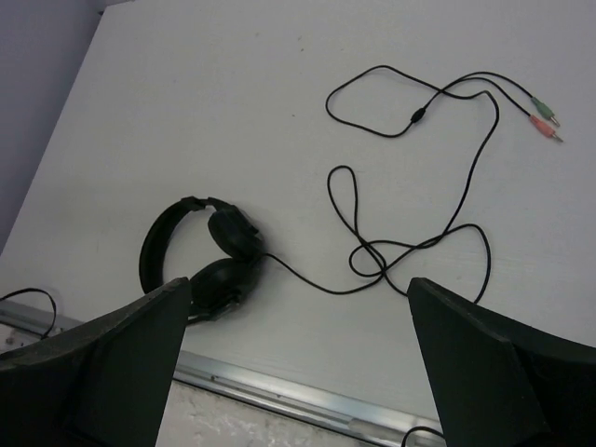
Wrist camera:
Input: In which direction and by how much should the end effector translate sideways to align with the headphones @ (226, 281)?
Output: left 0.086 metres
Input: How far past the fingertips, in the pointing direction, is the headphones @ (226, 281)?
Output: about 0.157 metres
